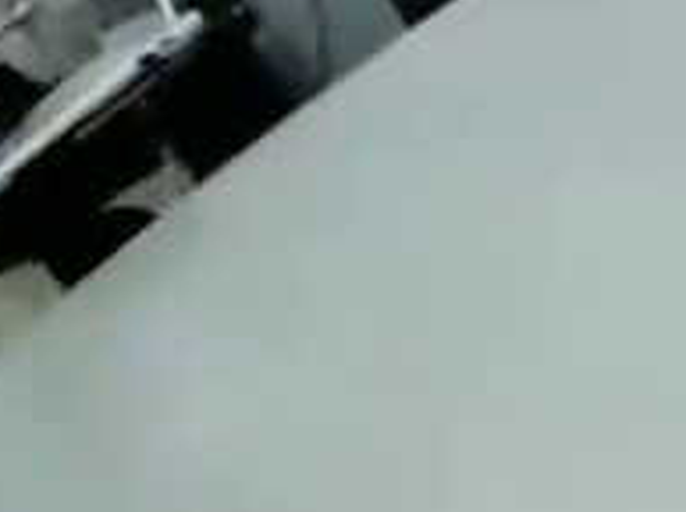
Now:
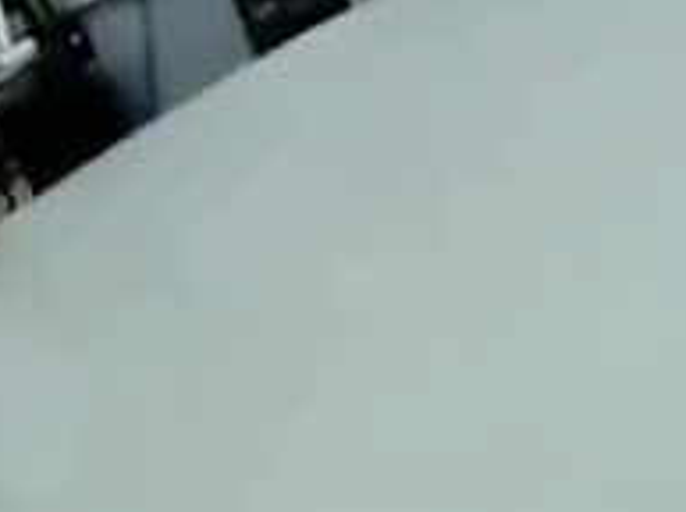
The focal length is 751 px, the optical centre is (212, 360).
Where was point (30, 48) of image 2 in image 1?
[196, 19]
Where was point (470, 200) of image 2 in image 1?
[671, 155]
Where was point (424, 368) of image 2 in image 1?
[655, 329]
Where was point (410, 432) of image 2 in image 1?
[650, 396]
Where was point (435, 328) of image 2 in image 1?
[659, 288]
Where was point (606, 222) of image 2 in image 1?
out of view
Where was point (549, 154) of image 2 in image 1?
out of view
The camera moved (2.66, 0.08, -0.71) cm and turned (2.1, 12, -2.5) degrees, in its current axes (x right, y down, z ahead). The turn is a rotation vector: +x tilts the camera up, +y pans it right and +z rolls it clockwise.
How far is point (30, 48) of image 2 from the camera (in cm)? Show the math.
In image 1: (196, 19)
Lens distortion: too large to triangulate
Depth: about 61.9 cm
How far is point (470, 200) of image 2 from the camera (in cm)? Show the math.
In image 1: (671, 155)
Lens distortion: too large to triangulate
Depth: about 34.4 cm
